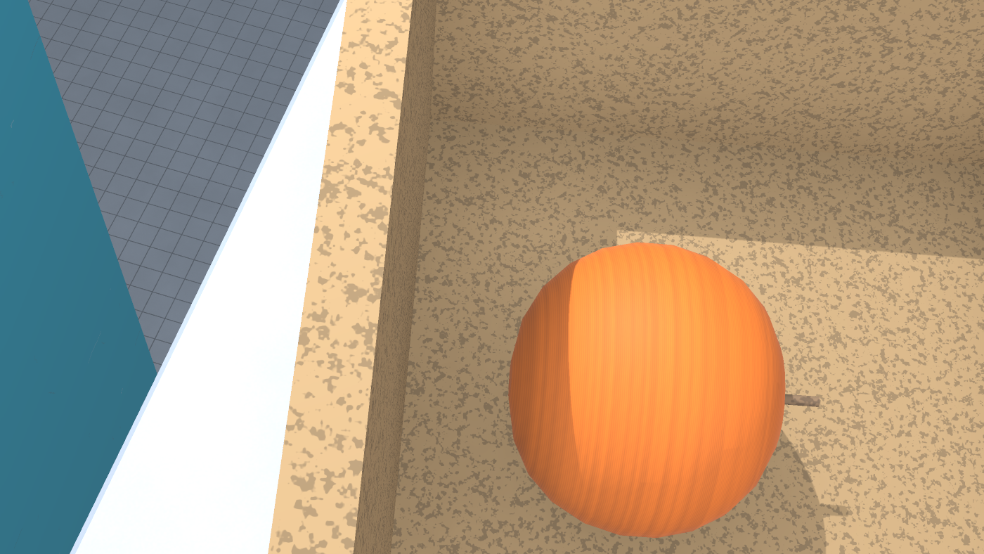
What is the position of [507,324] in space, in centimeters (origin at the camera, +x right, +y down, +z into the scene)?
(0.4, 1.3, 34.6)

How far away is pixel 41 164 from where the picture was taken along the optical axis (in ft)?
2.331

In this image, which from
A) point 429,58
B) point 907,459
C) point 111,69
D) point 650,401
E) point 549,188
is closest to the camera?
point 650,401

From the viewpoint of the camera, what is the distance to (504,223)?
36.3cm

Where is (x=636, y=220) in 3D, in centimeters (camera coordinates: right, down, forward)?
(4.2, -1.6, 36.7)

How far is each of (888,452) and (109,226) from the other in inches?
42.52

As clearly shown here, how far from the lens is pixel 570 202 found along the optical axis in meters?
0.368

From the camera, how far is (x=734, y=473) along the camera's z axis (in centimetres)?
27.5

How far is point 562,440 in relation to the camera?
27.5 centimetres

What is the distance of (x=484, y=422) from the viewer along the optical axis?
331 millimetres

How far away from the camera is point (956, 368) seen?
0.350 meters

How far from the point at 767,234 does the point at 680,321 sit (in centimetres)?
10.8

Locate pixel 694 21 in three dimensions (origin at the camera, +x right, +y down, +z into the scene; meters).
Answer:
(0.054, -0.069, 0.339)

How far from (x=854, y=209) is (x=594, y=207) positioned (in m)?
0.078

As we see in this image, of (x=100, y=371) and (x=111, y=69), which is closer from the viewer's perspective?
(x=100, y=371)

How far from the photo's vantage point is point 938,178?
1.256 ft

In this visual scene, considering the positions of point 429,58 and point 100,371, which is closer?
point 429,58

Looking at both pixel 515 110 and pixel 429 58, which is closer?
pixel 429 58

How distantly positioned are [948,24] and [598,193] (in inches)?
4.16

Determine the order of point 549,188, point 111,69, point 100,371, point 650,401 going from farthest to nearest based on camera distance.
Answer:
point 111,69
point 100,371
point 549,188
point 650,401

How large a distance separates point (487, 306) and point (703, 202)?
0.074 m

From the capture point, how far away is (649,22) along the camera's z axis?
0.340 m

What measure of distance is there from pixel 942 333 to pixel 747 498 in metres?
0.079
